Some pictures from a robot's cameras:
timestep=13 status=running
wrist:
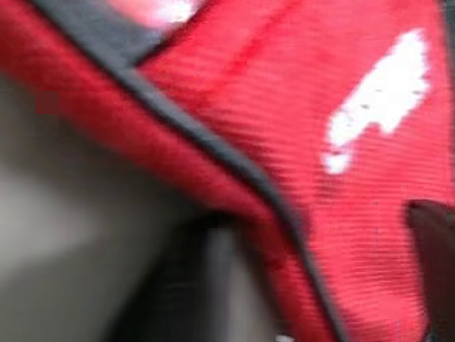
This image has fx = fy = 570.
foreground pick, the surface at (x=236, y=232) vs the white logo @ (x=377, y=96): surface at (x=236, y=232)
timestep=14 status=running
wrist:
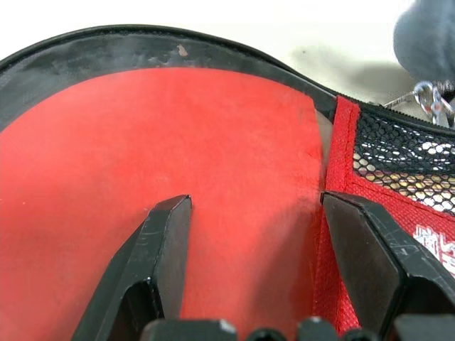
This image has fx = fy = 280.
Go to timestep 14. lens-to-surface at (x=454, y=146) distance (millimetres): 128
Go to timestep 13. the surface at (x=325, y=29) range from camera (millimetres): 104
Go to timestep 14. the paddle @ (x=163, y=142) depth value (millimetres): 123
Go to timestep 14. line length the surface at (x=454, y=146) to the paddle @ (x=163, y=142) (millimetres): 133
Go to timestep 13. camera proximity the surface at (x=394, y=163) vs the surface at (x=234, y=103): surface at (x=234, y=103)
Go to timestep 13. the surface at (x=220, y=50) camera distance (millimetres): 83
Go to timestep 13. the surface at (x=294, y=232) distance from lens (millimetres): 102
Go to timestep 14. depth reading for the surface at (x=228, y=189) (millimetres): 115
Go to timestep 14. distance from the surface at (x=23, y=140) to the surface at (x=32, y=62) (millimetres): 41
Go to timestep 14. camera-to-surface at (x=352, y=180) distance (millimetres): 120
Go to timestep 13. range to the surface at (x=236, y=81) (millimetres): 84
